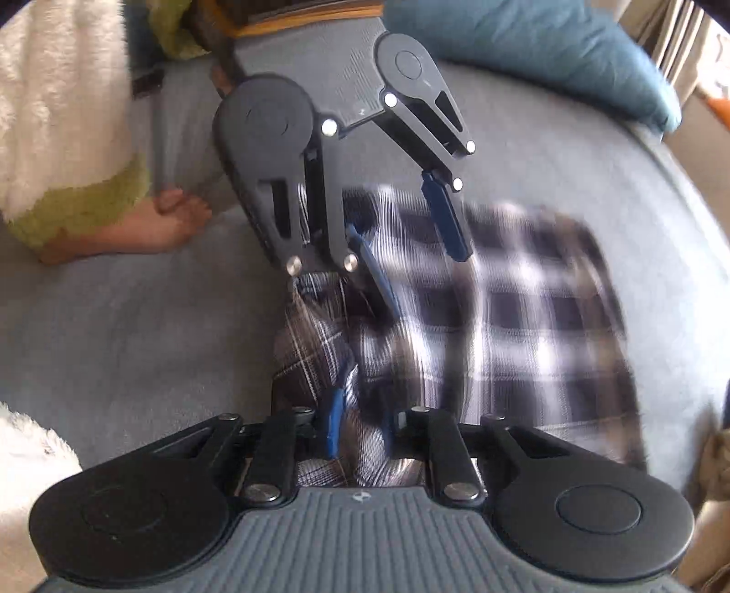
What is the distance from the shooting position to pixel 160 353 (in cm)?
18.9

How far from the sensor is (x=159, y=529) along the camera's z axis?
4.1cm

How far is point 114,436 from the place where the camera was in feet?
0.539

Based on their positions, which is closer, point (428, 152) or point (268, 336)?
point (428, 152)

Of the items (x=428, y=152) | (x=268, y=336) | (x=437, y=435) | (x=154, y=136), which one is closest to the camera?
(x=437, y=435)

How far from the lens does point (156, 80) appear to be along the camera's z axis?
0.339 metres

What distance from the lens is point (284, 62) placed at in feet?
0.321

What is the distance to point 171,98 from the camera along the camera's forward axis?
1.029 ft

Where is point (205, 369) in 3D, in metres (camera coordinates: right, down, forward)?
(-0.093, 0.033, 0.188)

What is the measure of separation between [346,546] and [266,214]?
10.3cm

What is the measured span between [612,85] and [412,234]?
1.714 feet

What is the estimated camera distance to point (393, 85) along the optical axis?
4.80 inches

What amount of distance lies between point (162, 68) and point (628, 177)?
69.6 centimetres

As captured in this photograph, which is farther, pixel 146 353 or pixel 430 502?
pixel 146 353

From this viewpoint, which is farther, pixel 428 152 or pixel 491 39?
pixel 491 39

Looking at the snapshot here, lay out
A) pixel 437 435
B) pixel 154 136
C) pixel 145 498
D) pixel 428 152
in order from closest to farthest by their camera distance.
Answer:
pixel 145 498 → pixel 437 435 → pixel 428 152 → pixel 154 136

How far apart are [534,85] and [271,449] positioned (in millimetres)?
597

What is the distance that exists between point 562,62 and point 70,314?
680mm

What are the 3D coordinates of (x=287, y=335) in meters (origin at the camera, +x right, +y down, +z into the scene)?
(-0.036, 0.010, 0.164)

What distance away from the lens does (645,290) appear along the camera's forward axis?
24.5 cm

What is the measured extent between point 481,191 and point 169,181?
0.276 meters

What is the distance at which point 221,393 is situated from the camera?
183mm

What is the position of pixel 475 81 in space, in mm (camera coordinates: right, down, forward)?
(156, -322, 373)
